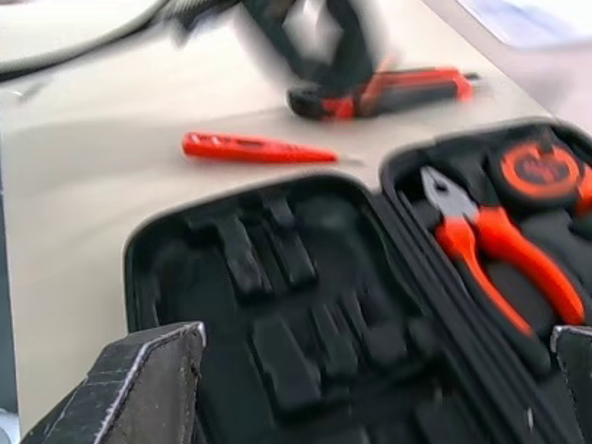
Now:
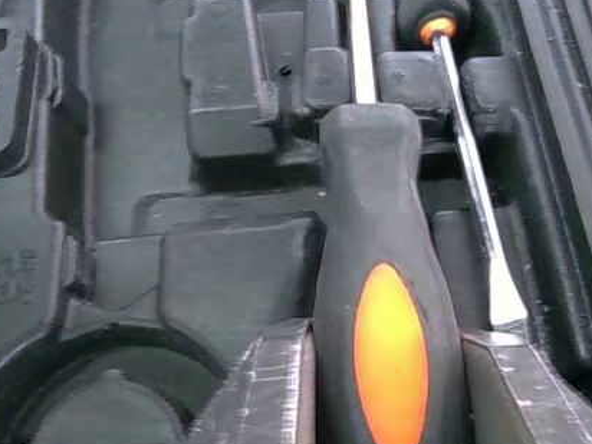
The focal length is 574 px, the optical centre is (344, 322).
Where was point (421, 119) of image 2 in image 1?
[395, 359]
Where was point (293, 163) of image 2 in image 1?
[335, 400]
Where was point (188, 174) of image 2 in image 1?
[273, 421]
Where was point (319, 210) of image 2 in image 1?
[353, 421]
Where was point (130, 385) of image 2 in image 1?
out of view
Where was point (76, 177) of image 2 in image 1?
[214, 438]
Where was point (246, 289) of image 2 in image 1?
out of view
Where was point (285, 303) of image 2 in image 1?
out of view
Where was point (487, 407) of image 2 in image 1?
out of view
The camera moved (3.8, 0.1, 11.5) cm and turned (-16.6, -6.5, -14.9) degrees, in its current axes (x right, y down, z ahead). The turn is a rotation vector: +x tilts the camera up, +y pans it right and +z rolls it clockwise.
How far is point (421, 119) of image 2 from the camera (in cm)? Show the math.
Same point in image 1: (395, 359)
Lens distortion: small
Without the rotation = (395, 359) rotated by (16.6, 6.5, 14.9) degrees = (473, 213)
Shift in y = 213 - 119 = 94 px
Pixels from centre = 213 - 322 = -109 px
Depth = (focal length * move down - pixels from centre * move ahead) / shift = (574 * 0.1 - (-109) * 11.5) / 94 = (57.4 - (-1253.5)) / 94 = 1310.9 / 94 = 13.9 cm
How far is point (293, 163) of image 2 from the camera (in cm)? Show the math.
Same point in image 1: (335, 400)
Lens distortion: small
Without the rotation = (335, 400) rotated by (16.6, 6.5, 14.9) degrees = (402, 238)
Shift in x = 402 - 293 = 109 px
Pixels from centre = 402 - 344 = 58 px
Depth = (focal length * move right - pixels from centre * move ahead) / shift = (574 * 3.8 - 58 * 11.5) / 109 = (2181.2 - 667) / 109 = 1514.2 / 109 = 13.9 cm
